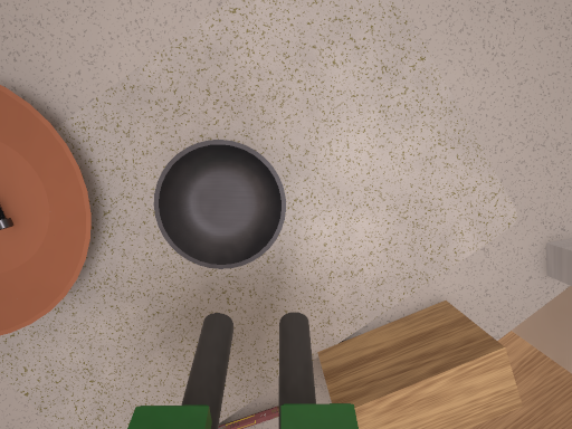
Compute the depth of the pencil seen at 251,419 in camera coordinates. Its depth is about 26.7 cm.
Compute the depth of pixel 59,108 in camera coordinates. Its depth is about 22.7 cm.
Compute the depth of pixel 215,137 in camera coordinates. Its depth is about 23.4 cm.
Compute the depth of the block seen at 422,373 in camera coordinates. Its depth is about 20.7 cm.
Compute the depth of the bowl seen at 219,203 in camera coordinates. Its depth is about 23.8 cm.
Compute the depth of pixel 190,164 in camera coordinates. Its depth is about 22.5 cm.
